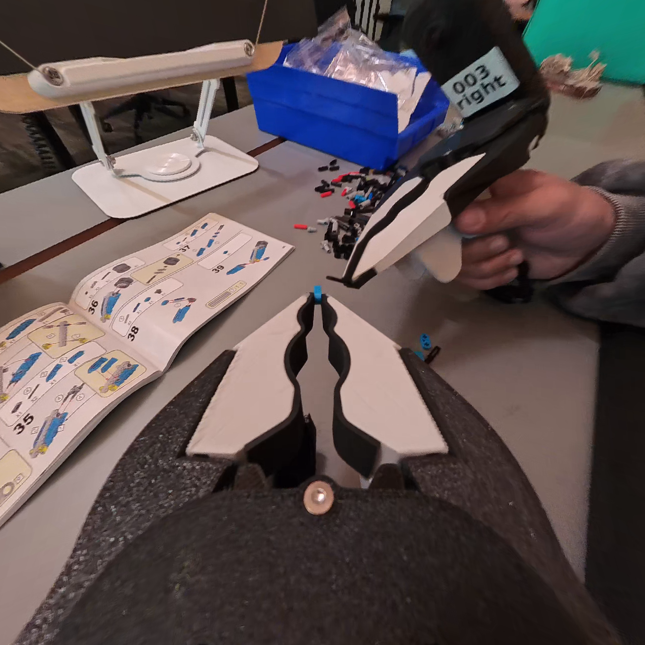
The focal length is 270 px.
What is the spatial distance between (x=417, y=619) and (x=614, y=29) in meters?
1.423

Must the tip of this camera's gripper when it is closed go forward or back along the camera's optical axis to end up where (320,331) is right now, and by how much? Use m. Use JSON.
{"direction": "forward", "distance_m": 0.093}

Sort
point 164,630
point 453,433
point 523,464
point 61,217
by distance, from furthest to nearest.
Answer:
point 61,217 > point 523,464 > point 453,433 > point 164,630

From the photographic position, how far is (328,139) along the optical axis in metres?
0.440

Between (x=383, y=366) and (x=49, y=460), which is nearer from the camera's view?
(x=383, y=366)

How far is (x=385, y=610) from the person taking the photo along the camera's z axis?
0.129ft

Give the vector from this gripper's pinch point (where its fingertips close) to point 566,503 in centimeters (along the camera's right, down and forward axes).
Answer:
(15.6, 13.0, 2.0)

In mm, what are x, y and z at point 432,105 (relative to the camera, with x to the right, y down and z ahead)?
(198, -391, 487)

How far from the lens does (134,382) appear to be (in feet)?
0.647

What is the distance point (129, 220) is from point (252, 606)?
405 millimetres

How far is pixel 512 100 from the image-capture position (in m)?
0.177

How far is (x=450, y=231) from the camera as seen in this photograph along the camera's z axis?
169mm

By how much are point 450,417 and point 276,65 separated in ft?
1.750

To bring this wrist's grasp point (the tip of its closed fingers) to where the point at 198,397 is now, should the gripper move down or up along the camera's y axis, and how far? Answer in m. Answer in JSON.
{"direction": "down", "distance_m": 0.036}

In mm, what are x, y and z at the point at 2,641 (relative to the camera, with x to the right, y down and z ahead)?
(-154, 154, 131)

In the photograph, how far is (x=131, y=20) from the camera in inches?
9.55

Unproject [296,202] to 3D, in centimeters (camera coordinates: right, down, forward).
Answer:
(-3.5, -16.5, 37.0)

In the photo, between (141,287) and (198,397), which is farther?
(141,287)

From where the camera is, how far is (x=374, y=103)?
1.184ft

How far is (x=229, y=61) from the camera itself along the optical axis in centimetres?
29.1

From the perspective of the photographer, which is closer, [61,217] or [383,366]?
[383,366]

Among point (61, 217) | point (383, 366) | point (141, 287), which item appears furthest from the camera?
point (61, 217)

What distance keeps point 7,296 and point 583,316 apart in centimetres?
55.2

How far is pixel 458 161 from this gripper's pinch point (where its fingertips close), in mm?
130

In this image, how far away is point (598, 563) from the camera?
150 millimetres

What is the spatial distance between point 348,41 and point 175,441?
59.8 cm
